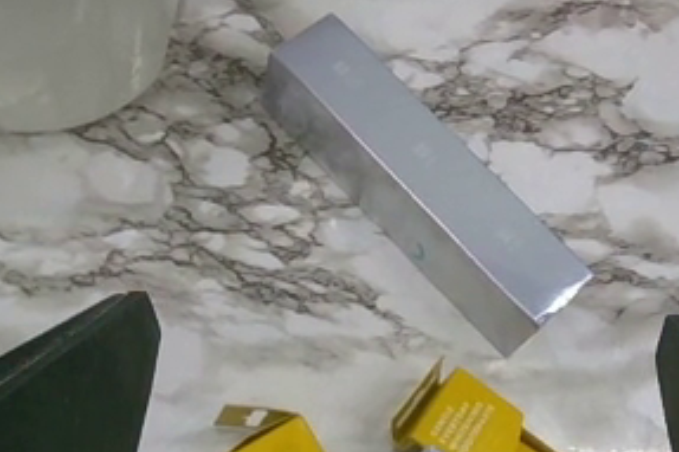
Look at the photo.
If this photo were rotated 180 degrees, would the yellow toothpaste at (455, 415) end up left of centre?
yes

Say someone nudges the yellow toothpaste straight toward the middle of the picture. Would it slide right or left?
left

